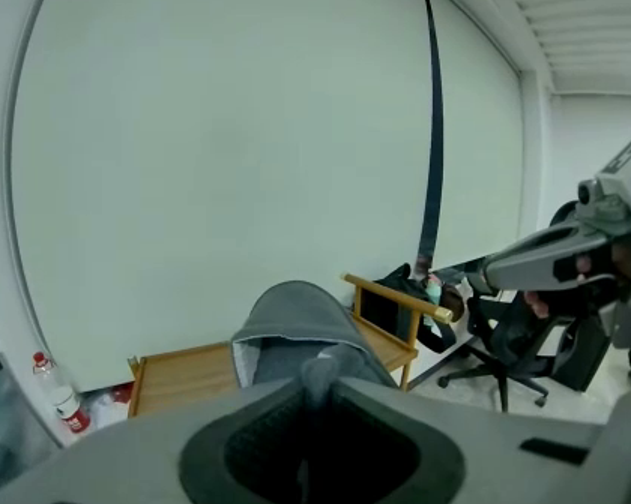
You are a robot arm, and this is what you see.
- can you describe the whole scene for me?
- a gripper is in the foreground, with a grey fabric item resting on a low wooden piece of furniture just past it. behind that are big pale blinds or panels with a dark gap between them. there's a plastic bottle with a red cap on the left, and a black swivel chair and another handheld-looking device on the right.
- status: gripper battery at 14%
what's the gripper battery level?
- 14%
- Give an estimate of the distance between the spot at pixel column 126, row 233 and the rack at column 181, row 366.
- The rack at column 181, row 366 lies at a distance from the spot at pixel column 126, row 233 of about 397 mm.
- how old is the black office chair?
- can't tell from the photo
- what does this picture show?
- a gripper's view of a grey fabric item on a wooden stand in front of large pale panels, with an office chair off to the side.
